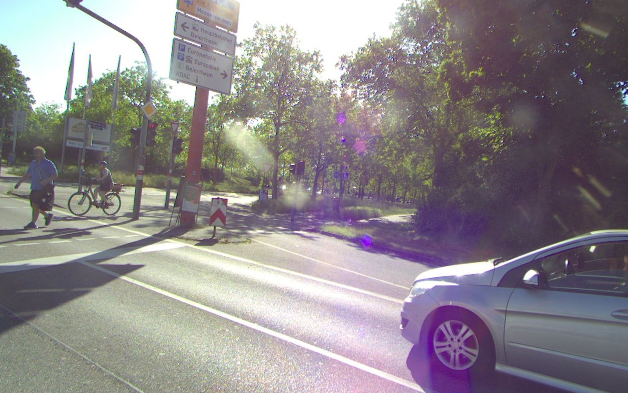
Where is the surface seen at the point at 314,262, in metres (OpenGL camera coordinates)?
(0.01, -1.49, -10.15)

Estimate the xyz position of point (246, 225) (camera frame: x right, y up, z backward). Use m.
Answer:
(-2.66, -1.12, -17.36)

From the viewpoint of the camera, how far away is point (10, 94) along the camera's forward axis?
56.8 metres

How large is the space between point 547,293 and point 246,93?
109ft

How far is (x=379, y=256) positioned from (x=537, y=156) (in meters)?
5.47

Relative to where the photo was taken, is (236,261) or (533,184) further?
(533,184)

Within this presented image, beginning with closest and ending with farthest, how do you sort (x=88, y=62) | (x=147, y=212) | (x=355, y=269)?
(x=355, y=269), (x=147, y=212), (x=88, y=62)

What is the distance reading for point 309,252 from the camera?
38.7 ft

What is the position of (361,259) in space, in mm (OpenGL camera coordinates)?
(1300, -1646, -11616)

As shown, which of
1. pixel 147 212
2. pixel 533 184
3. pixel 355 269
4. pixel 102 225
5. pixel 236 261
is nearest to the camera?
pixel 236 261

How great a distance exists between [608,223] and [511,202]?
3.35 meters

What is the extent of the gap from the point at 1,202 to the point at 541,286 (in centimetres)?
1639

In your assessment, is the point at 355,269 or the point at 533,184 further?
the point at 533,184

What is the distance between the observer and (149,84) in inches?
1722

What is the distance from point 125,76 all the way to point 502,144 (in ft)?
121

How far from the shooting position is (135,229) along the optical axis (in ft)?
40.6

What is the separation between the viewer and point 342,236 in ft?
54.1

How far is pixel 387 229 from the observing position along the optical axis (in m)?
21.3

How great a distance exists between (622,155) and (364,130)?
16979mm

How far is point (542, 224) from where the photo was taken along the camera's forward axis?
43.4ft

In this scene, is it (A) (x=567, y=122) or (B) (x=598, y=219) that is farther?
(B) (x=598, y=219)

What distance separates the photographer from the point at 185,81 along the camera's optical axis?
1305 centimetres

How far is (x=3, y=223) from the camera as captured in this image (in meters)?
10.5
